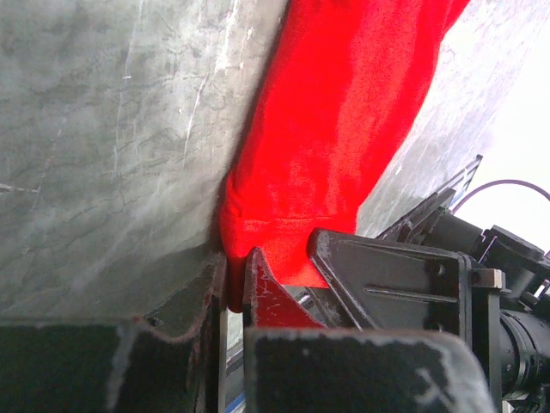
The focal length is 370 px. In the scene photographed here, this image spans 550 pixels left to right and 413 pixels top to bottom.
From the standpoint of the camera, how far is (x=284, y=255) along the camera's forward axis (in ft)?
0.533

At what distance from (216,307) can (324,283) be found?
106 millimetres

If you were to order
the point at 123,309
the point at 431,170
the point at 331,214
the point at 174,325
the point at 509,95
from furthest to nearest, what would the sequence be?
1. the point at 509,95
2. the point at 431,170
3. the point at 331,214
4. the point at 123,309
5. the point at 174,325

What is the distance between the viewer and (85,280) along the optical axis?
10.2cm

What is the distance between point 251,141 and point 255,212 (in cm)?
2.7

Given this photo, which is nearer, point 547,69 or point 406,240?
point 406,240

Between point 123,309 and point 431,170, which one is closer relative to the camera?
point 123,309

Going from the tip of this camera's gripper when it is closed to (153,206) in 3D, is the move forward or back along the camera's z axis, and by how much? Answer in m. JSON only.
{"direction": "back", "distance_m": 0.038}

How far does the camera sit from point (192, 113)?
0.347 feet

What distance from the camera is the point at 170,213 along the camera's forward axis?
0.387 ft

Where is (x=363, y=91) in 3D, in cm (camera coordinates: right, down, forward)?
(3.4, -4.4, 14.3)

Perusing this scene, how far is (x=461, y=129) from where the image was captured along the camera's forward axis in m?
0.434

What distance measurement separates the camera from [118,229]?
0.104 meters

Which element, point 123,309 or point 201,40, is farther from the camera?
point 123,309

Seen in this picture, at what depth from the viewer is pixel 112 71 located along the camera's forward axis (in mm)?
81

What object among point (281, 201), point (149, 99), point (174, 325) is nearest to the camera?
point (174, 325)

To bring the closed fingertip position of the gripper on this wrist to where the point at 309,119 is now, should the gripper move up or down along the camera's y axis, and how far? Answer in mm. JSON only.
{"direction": "up", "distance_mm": 50}

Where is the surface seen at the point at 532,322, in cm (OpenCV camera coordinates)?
(16.5, 7.4, 24.4)

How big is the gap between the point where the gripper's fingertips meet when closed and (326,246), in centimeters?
4.5

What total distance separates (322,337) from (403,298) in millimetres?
164

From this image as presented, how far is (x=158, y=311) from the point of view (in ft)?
0.266

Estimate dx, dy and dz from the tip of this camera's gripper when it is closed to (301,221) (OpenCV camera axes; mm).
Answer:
(25, -12, 11)

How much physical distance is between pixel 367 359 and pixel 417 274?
170 mm

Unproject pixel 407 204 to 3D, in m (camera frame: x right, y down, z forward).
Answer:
(0.137, -0.002, 0.392)

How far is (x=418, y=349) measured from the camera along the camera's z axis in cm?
3.3

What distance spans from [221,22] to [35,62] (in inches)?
1.93

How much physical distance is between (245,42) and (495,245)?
0.415 meters
